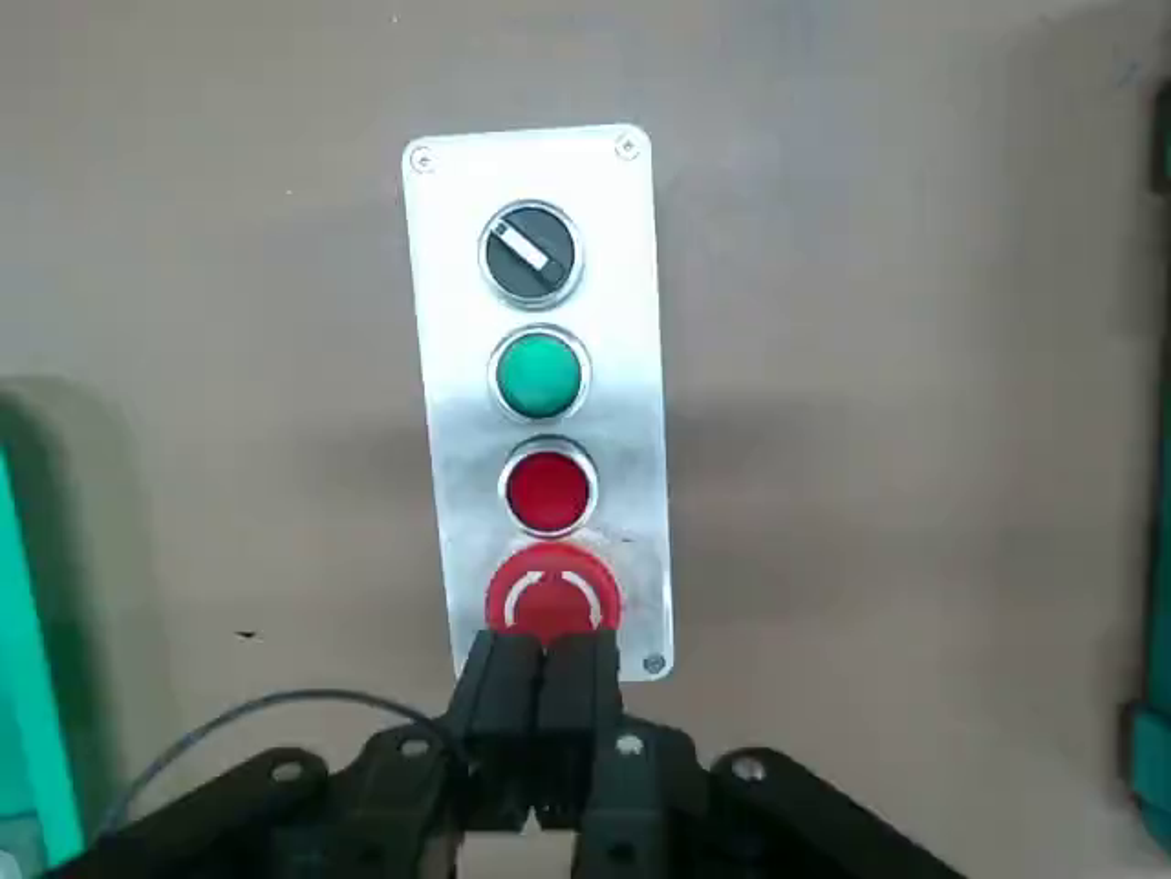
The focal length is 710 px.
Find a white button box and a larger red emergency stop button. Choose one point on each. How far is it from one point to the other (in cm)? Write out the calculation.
White button box: at (447, 367), depth ~ 20.5 cm
Larger red emergency stop button: at (549, 594), depth ~ 19.9 cm
Offset across the image ~ 7.1 cm
Depth offset = 20.5 - 19.9 = 0.6 cm
Straight-line distance = sqrt(offset across the image**2 + depth offset**2) = sqrt(7.1**2 + 0.6**2) = 7.1 cm
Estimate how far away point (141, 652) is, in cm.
29.7
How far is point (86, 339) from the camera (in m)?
0.273
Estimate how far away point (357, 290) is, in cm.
27.0
